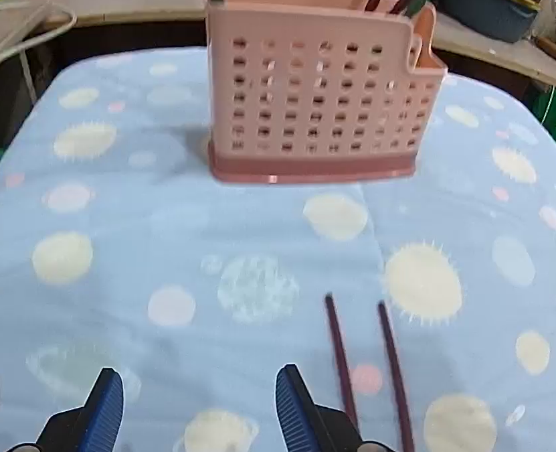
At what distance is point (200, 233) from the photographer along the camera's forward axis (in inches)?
11.34

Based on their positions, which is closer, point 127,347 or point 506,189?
point 127,347

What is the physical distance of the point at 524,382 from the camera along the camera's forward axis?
0.774 ft

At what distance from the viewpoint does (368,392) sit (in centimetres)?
22.3

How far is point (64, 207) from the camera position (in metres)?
0.291

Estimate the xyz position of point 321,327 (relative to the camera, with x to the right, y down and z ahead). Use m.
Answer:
(0.028, 0.061, 0.249)

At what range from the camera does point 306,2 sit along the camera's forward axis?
0.946ft

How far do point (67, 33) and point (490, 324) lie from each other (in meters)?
0.696

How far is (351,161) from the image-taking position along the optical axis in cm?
33.6

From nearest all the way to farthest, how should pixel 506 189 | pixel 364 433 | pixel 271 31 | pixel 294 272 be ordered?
pixel 364 433 → pixel 271 31 → pixel 294 272 → pixel 506 189

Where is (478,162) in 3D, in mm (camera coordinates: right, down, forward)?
(216, -70, 399)

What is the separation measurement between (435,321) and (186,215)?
0.635 ft

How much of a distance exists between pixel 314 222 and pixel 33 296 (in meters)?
0.207

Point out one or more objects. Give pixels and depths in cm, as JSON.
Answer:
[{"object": "blue planet-print cloth", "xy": [197, 248], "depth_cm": 27.9}, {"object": "pink perforated utensil holder", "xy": [319, 90], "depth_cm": 28.2}]

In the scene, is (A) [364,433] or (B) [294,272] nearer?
(A) [364,433]

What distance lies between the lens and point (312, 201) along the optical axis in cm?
32.1

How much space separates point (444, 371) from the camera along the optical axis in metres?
0.237

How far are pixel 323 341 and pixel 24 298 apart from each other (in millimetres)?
197
